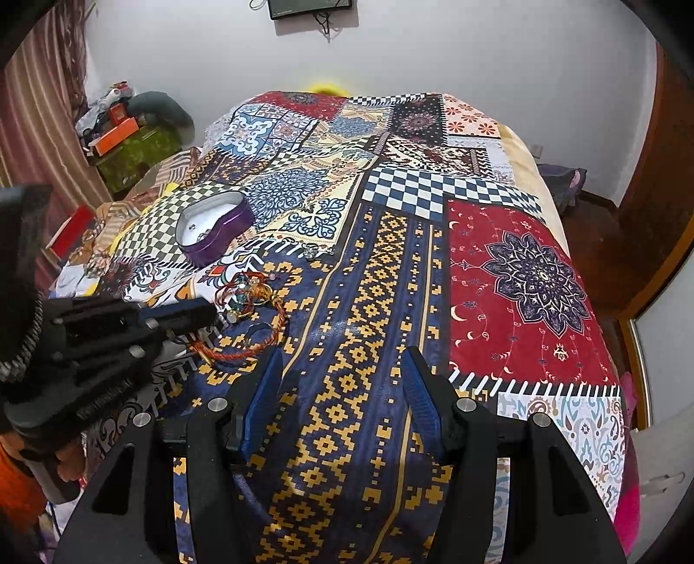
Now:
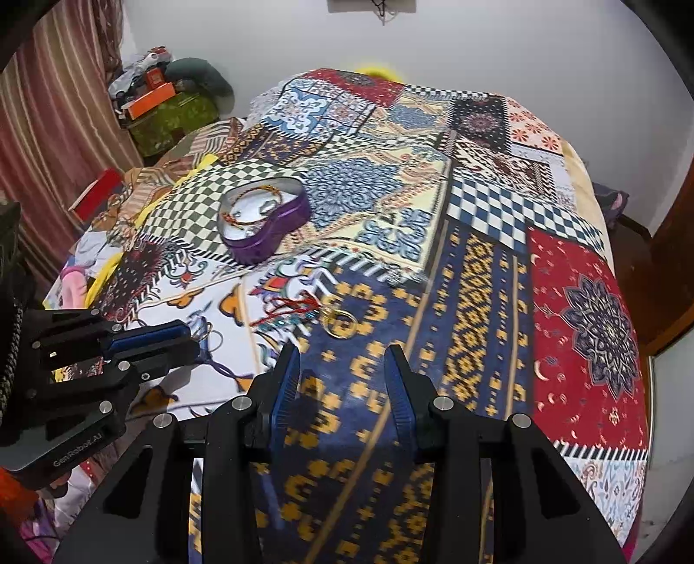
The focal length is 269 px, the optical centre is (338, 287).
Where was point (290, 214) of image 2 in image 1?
[234, 221]
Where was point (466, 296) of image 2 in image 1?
[375, 259]
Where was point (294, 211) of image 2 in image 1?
[236, 217]
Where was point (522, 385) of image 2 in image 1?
[436, 326]
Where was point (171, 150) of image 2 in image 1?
[138, 184]
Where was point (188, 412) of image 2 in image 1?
hidden
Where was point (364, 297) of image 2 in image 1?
[286, 271]
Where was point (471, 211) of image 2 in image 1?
[385, 193]
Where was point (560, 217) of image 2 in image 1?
[484, 187]
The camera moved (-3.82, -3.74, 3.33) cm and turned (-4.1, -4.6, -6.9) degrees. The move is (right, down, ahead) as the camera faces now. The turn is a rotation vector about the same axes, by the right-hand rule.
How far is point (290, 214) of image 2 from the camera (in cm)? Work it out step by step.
Match in image 1: (234, 221)
Lens distortion: too large to triangulate
Estimated depth ≈ 25.0 cm
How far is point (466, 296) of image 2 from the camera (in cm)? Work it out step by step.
Match in image 1: (375, 259)
Lens distortion: too large to triangulate
Estimated depth ≈ 16.8 cm
